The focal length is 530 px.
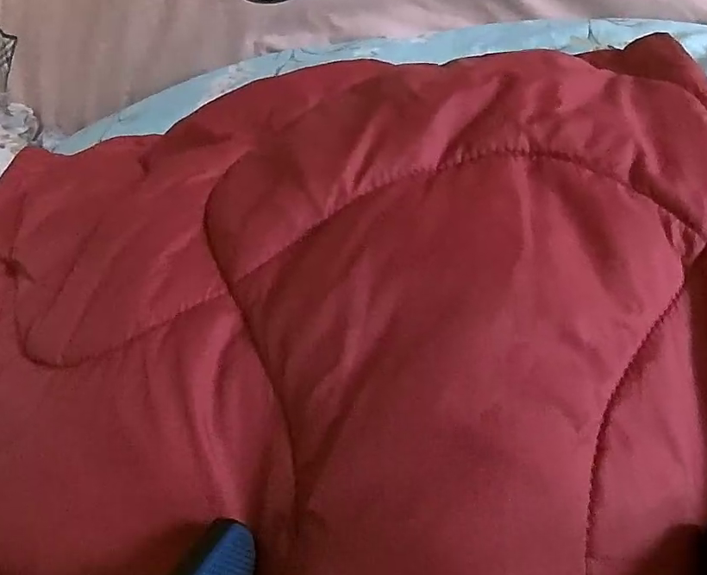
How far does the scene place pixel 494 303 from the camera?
113mm

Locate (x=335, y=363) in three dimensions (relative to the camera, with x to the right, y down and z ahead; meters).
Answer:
(-0.004, 0.017, 0.118)

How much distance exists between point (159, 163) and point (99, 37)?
497 mm

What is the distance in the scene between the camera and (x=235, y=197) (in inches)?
6.80

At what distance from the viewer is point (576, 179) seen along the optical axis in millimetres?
136

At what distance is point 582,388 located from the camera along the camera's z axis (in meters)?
0.099

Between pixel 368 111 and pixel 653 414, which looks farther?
pixel 368 111

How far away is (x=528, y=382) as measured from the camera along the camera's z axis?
0.101 metres

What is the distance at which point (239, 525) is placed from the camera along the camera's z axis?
0.329ft

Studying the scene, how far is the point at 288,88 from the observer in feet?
0.846

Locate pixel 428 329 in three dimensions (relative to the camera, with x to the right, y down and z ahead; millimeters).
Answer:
(16, 9, 115)

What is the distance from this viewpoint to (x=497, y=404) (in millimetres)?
99

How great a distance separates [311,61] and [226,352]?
1.514 feet

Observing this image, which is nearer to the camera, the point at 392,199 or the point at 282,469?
the point at 282,469

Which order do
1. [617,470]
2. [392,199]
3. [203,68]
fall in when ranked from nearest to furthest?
[617,470]
[392,199]
[203,68]

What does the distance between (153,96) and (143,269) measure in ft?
1.790

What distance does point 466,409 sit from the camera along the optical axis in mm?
99

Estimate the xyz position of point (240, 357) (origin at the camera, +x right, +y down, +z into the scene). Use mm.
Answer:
(-29, 17, 131)

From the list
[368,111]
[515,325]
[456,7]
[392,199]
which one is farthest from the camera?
[456,7]

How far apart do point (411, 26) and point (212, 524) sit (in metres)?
0.536

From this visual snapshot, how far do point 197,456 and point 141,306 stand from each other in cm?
5.4

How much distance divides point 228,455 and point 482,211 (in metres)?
0.087

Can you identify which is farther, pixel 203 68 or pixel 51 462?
pixel 203 68
